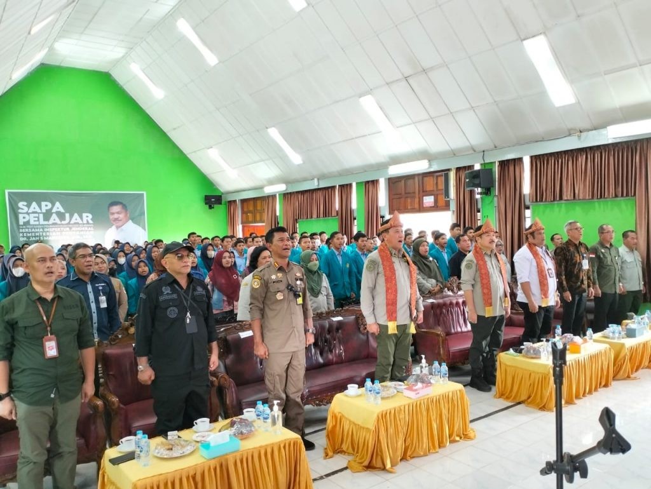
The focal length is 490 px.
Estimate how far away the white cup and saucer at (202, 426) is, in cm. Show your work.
Endpoints: (193, 425), (211, 425)
True span ≈ 10.3 cm
Apparent span = 211 - 193 = 18 px
Depth = focal length · true span / apparent span = 490 · 10.3 / 18 = 280.4 cm
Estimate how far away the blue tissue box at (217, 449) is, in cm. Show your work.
Endpoints: (199, 452), (240, 443)
True span ≈ 21.5 cm
Apparent span = √((240 - 199)² + (452 - 443)²) = 42 px
Depth = focal length · true span / apparent span = 490 · 21.5 / 42 = 250.8 cm
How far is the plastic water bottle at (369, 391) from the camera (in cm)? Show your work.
Endpoints: (368, 378), (369, 401)
True span ≈ 16.5 cm
Apparent span = √((369 - 368)² + (401 - 378)²) = 23 px
Depth = focal length · true span / apparent span = 490 · 16.5 / 23 = 351.5 cm
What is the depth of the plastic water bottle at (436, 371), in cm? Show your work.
Endpoints: (435, 360), (436, 382)
True span ≈ 17.7 cm
Apparent span = √((436 - 435)² + (382 - 360)²) = 22 px
Depth = focal length · true span / apparent span = 490 · 17.7 / 22 = 394.2 cm
